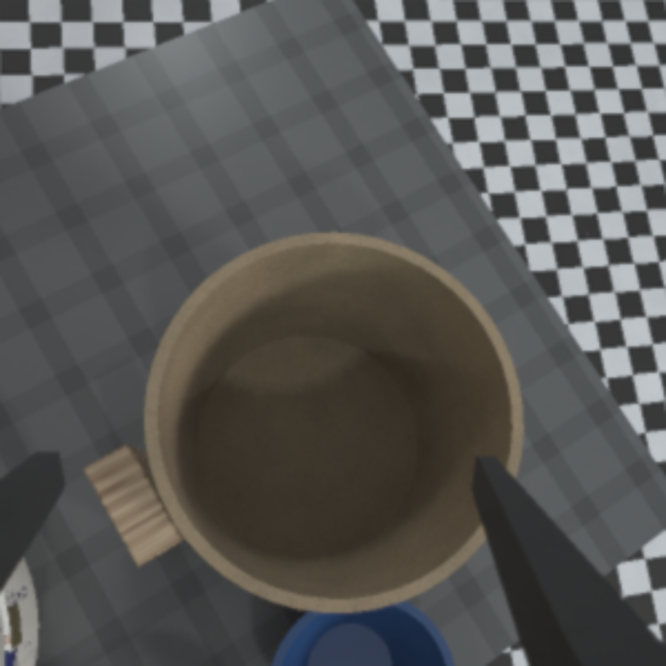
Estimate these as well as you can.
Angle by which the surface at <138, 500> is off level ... 0 degrees
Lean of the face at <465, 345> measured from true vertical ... 0 degrees
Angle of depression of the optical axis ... 73 degrees
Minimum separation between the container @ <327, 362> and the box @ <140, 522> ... 7 millimeters
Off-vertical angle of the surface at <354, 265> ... 0 degrees
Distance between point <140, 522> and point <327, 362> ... 129 millimeters
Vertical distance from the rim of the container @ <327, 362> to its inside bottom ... 116 millimeters
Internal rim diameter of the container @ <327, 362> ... 119 millimeters
